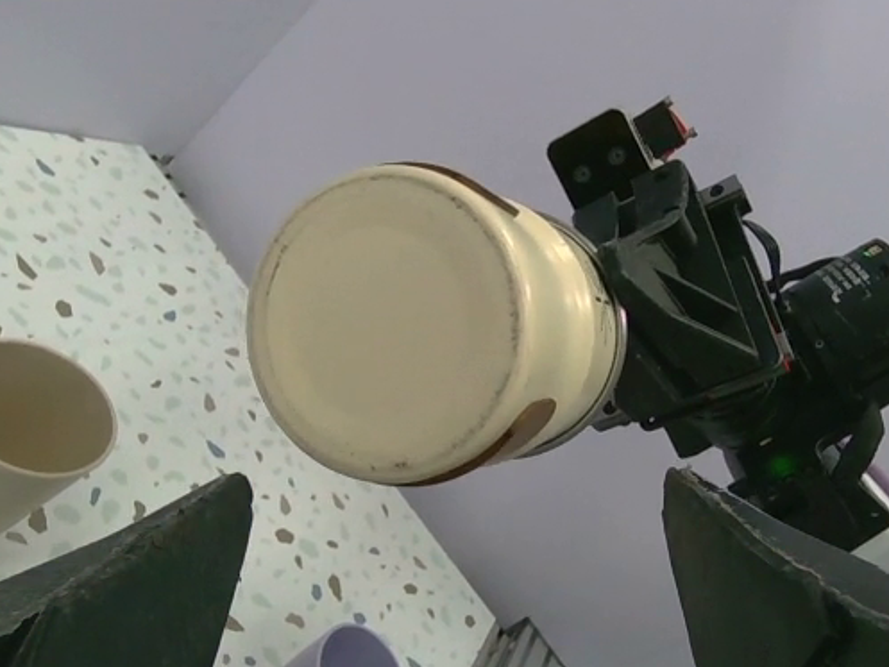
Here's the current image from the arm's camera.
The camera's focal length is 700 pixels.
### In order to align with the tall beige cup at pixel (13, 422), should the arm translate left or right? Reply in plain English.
To reach the tall beige cup at pixel (13, 422), the hand has to go left.

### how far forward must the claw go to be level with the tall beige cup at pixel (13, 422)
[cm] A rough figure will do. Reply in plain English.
The axial distance from the jaws to the tall beige cup at pixel (13, 422) is 16 cm.

